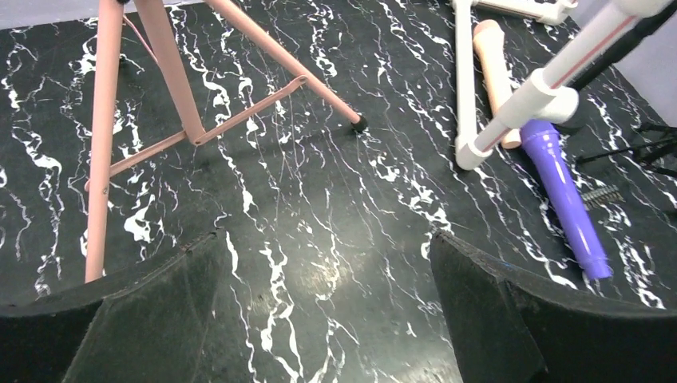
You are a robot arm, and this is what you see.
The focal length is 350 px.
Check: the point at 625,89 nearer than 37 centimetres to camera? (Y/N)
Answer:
N
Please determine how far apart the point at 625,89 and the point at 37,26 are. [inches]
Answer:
37.9 inches
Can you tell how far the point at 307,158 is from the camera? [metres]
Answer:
0.462 metres
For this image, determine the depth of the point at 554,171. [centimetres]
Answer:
47.3 centimetres
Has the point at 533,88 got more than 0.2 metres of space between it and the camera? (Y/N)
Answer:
Y
